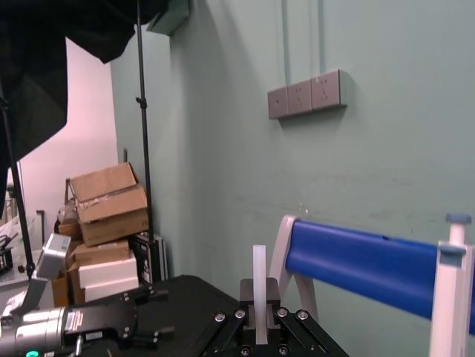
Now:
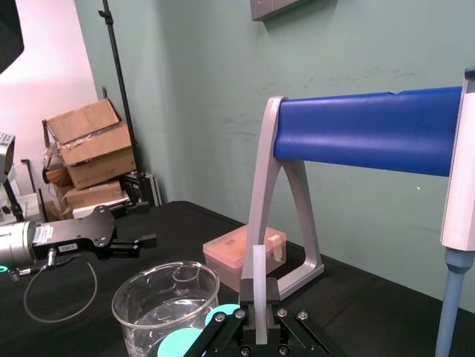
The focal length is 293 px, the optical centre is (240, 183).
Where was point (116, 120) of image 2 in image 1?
[133, 183]
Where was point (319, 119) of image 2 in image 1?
[326, 245]
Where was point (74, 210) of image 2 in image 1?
[80, 268]
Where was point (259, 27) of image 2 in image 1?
[275, 123]
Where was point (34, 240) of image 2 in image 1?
[66, 327]
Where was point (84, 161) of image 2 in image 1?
[99, 219]
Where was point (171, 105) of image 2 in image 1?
[187, 175]
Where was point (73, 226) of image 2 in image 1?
[100, 314]
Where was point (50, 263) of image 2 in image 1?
[77, 352]
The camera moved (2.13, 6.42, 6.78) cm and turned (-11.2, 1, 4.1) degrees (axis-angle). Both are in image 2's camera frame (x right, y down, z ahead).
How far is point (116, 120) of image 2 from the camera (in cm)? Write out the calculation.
Match in image 1: (133, 183)
Lens distortion: small
Corrected for the turn = (133, 183) rotated by (11.2, -1, -4.1) degrees = (123, 133)
Shift in y = 133 - 120 = 13 px
Pixels from centre = 133 - 183 = -50 px
Depth = (focal length × move down - pixels from centre × move ahead) / shift = (293 × 6.42 - (-50) × 6.78) / 13 = (1881.06 - (-339)) / 13 = 2220.06 / 13 = 170.8 cm
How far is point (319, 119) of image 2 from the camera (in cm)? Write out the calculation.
Match in image 1: (326, 245)
Lens distortion: small
Corrected for the turn = (326, 245) rotated by (11.2, -1, -4.1) degrees = (321, 181)
Shift in y = 181 - 119 = 62 px
Pixels from centre = 181 - 183 = -2 px
Depth = (focal length × move down - pixels from centre × move ahead) / shift = (293 × 6.42 - (-2) × 6.78) / 62 = (1881.06 - (-13.56)) / 62 = 1894.62 / 62 = 30.6 cm
